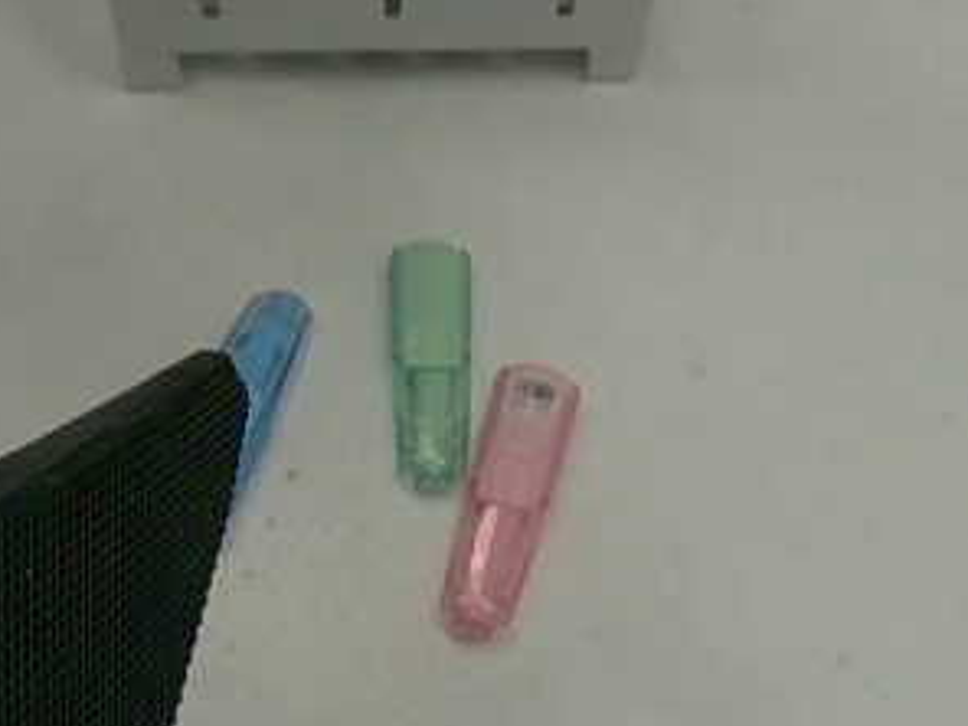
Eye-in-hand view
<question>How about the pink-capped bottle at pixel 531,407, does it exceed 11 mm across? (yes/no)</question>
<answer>Yes.</answer>
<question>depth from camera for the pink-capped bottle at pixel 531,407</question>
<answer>390 mm.</answer>
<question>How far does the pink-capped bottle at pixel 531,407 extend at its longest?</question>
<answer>83 mm.</answer>
